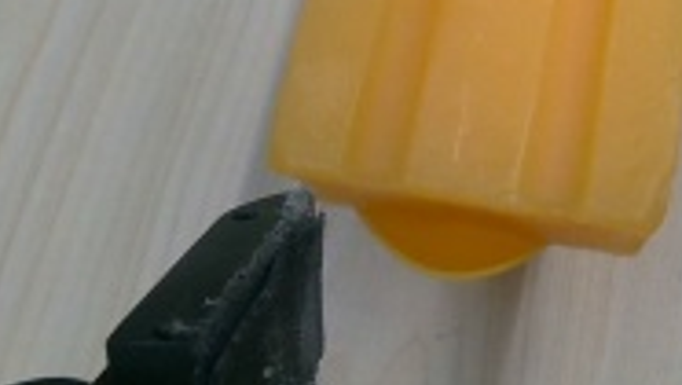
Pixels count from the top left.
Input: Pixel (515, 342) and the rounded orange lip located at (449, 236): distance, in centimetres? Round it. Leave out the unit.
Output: 7
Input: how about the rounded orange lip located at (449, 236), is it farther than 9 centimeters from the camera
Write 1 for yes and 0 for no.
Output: 1
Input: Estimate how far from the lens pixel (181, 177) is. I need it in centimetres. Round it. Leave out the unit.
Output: 24
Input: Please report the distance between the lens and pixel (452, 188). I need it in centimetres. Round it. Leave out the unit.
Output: 13
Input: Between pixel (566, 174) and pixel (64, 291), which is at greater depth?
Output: pixel (64, 291)
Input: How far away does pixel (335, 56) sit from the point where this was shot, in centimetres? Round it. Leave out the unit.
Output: 14
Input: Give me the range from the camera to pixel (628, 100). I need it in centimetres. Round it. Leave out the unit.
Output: 13
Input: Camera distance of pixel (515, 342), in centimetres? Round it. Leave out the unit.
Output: 21
